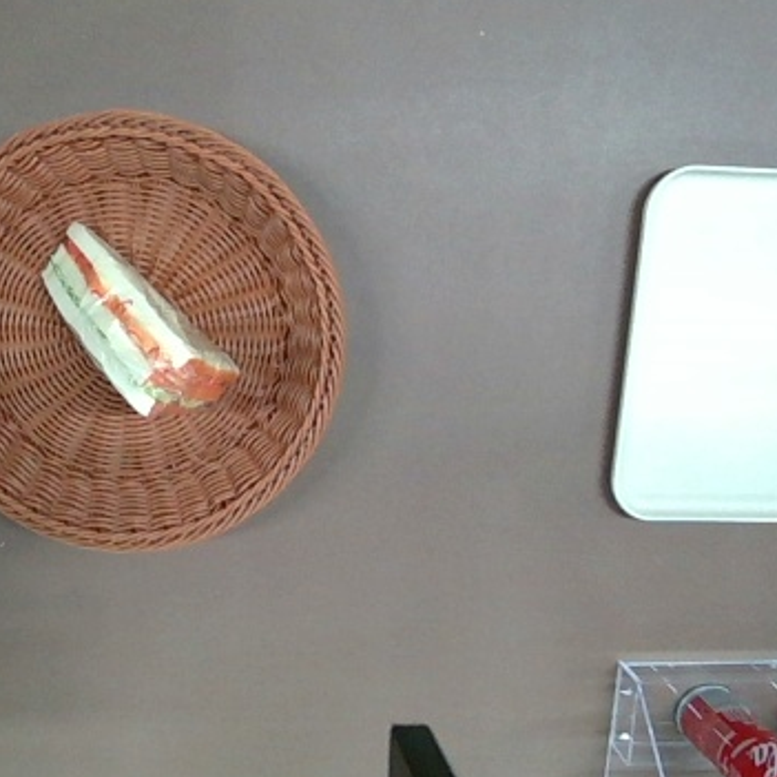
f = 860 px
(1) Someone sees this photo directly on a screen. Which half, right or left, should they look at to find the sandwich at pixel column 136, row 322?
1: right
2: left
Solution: 2
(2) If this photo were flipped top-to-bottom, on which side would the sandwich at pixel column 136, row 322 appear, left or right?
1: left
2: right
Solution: 1
